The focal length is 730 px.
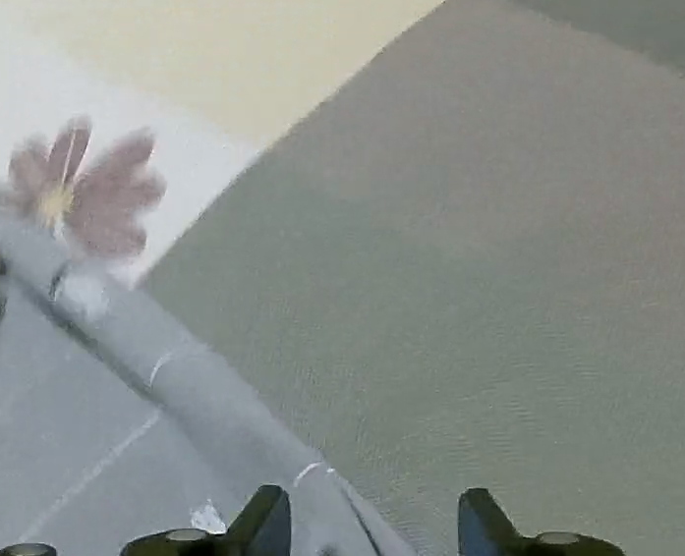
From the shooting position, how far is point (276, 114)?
0.874 feet

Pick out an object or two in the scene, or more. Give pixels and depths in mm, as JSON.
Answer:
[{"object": "garment", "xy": [207, 390], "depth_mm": 199}]

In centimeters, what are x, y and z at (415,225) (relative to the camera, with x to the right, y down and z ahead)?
(2.2, -1.6, 22.7)

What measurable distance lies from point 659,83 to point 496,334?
117 millimetres

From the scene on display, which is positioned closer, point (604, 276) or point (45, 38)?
point (604, 276)

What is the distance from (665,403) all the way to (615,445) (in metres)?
0.019

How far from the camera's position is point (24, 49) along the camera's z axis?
0.339m

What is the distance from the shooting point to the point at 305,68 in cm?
27.8

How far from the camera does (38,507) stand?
0.187 meters

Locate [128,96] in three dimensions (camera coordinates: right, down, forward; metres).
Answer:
(-0.090, -0.077, 0.294)

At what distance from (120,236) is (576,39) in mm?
182

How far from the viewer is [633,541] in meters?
0.163

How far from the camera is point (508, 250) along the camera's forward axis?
215 mm

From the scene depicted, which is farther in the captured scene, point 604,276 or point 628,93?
point 628,93

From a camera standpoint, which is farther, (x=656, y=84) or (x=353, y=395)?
(x=656, y=84)

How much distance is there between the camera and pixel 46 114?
0.302 meters

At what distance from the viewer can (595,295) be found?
201 millimetres

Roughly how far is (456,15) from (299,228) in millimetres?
115
